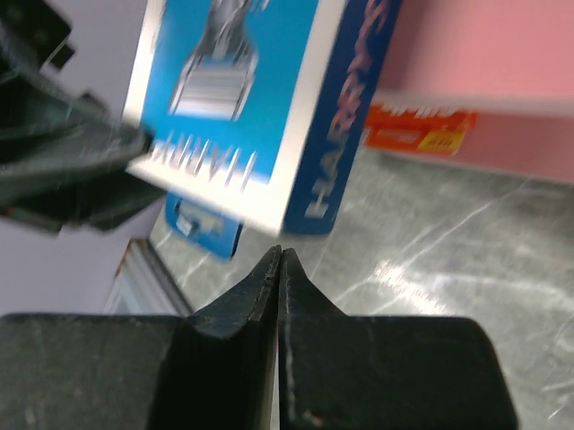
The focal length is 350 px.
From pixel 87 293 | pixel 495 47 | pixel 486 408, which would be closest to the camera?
pixel 486 408

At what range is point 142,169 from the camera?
0.163 m

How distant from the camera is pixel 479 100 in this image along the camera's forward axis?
0.368 feet

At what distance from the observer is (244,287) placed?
0.100 m

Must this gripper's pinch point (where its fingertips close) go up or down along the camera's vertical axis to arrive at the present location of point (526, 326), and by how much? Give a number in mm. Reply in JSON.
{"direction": "down", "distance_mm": 65}

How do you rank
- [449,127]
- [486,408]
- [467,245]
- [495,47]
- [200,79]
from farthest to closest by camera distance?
[467,245], [449,127], [200,79], [495,47], [486,408]

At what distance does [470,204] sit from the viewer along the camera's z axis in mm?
286

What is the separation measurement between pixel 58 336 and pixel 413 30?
0.133 metres

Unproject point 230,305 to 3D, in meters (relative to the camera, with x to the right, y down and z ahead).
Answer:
(-0.015, 0.023, 0.085)

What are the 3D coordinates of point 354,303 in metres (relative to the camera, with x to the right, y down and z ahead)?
(0.060, 0.088, 0.345)

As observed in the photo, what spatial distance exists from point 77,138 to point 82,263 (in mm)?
503

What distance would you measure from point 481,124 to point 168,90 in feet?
0.719

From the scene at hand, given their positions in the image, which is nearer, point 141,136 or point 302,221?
point 302,221

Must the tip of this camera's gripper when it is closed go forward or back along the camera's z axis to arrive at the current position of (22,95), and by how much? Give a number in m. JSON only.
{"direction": "forward", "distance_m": 0.029}

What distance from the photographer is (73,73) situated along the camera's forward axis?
0.412 metres

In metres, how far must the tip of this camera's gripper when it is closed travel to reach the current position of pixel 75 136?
0.111

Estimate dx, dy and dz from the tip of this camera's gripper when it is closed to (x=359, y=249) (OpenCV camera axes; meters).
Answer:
(0.070, 0.017, 0.197)

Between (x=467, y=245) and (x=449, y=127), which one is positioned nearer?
(x=449, y=127)

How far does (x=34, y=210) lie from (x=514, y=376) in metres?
0.333

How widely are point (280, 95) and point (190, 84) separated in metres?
0.051

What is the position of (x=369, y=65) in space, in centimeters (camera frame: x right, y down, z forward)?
(2.6, -5.0, 12.0)

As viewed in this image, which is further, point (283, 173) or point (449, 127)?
point (449, 127)

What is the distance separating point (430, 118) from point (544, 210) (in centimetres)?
10.7

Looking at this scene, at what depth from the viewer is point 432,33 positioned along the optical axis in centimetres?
11.8

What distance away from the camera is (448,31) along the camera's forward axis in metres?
0.115

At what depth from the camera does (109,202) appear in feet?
0.651

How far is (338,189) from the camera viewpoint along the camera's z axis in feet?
0.421
